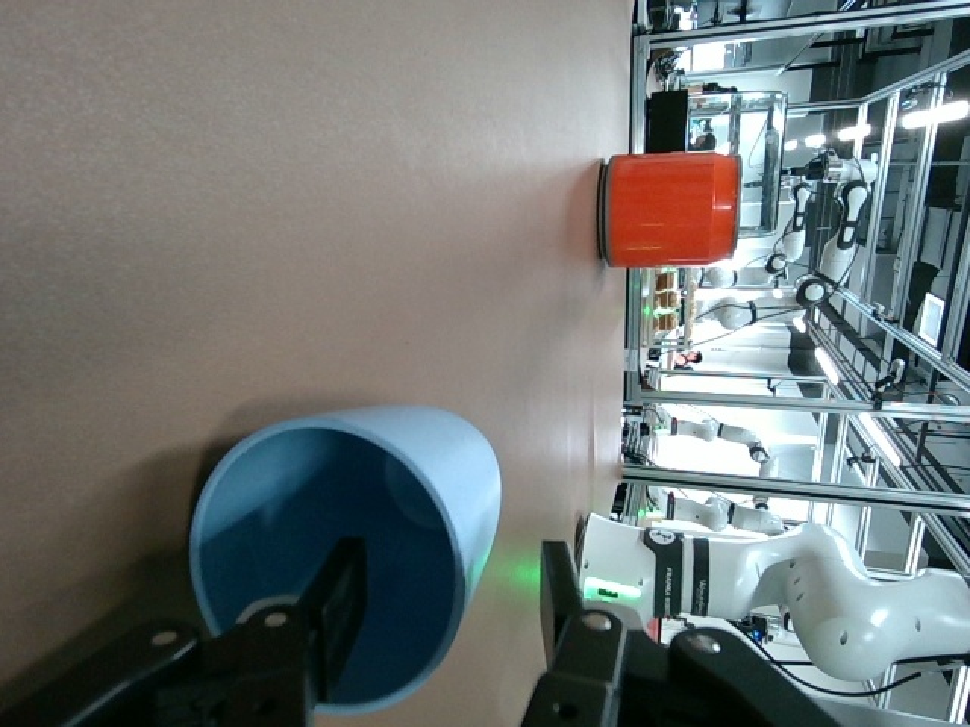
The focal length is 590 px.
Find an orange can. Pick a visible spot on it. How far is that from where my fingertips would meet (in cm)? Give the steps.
Where the fingertips would meet: pixel (452, 592), depth: about 16.4 cm
Orange can: pixel (669, 205), depth: about 88.8 cm
Ahead = object depth - fingertip depth = 88.8 - 16.4 = 72.4 cm
Right of the fingertips: about 28.2 cm
Down from the fingertips: about -31.2 cm
Distance = sqrt(ahead^2 + right^2 + down^2) = sqrt(72.4^2 + 28.2^2 + (-31.2)^2) = 83.7 cm
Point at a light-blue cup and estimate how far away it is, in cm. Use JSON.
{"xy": [355, 483], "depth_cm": 22.9}
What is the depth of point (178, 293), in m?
0.15
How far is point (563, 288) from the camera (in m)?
0.67
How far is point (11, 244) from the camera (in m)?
0.11
